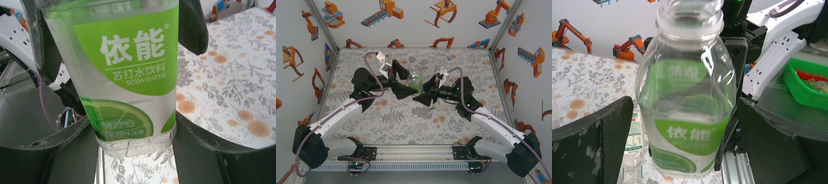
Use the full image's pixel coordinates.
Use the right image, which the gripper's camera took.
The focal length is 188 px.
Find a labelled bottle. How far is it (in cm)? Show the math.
Pixel: (686, 105)
Opposite edges: (636, 77), (733, 65)
Apparent span = sqrt((733 - 636)^2 + (77 - 65)^2) = 98 px
True span: about 6.5 cm
Depth = focal length * true span / apparent span = 188 * 6.5 / 98 = 12.5 cm
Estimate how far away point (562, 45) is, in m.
0.817
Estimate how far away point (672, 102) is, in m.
0.114
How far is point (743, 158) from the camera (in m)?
0.524
